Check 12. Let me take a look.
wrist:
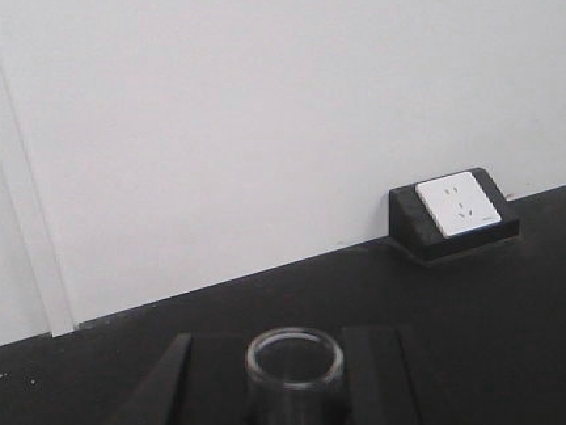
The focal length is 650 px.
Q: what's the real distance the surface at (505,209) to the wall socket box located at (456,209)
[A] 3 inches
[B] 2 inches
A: A
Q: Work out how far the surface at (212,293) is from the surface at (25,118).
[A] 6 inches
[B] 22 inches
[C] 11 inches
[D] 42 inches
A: C
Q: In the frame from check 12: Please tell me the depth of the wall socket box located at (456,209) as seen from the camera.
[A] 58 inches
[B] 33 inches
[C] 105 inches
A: B
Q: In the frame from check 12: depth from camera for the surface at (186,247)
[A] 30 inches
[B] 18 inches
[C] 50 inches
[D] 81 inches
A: A
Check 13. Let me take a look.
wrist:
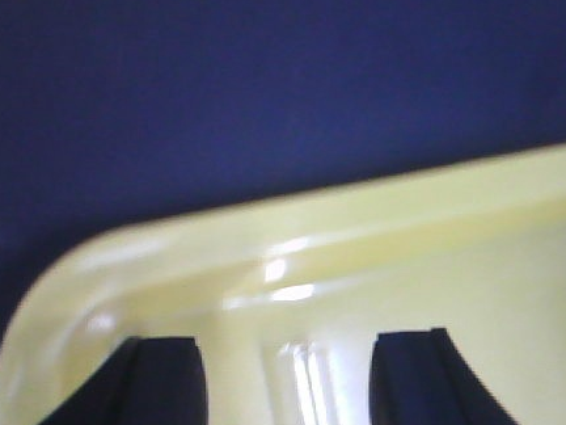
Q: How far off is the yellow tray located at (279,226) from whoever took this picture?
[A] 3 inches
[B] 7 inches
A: B
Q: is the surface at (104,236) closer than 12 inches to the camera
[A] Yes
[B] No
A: A
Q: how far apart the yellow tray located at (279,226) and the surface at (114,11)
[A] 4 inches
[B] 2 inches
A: A
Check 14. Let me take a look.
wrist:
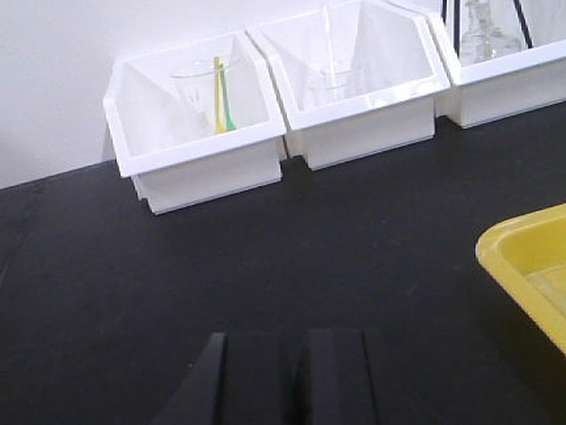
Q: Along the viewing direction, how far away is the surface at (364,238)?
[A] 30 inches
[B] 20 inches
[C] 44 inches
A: B
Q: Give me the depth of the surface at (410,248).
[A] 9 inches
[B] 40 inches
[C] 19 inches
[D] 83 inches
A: C
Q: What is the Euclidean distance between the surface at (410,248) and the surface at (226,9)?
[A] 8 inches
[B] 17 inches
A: B
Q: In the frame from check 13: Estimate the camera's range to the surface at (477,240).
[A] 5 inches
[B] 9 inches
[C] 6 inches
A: B
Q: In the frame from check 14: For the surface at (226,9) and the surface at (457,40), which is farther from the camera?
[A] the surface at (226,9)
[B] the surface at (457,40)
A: A
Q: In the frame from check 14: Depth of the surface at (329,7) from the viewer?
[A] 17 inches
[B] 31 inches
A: B
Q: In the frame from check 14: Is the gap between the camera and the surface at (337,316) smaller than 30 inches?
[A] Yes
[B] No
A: A
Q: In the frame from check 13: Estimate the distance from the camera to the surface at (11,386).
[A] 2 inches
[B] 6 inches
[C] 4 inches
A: B
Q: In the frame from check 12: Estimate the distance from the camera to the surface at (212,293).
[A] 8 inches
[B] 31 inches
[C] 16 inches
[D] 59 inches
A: B
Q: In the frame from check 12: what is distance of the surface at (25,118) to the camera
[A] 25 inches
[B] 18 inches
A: A
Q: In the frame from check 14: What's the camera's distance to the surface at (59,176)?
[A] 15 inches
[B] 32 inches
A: B
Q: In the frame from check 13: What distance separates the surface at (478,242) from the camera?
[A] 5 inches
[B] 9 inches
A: B
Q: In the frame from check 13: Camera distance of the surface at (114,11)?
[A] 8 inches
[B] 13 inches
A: A
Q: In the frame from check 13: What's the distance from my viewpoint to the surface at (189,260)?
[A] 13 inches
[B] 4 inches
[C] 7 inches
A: C
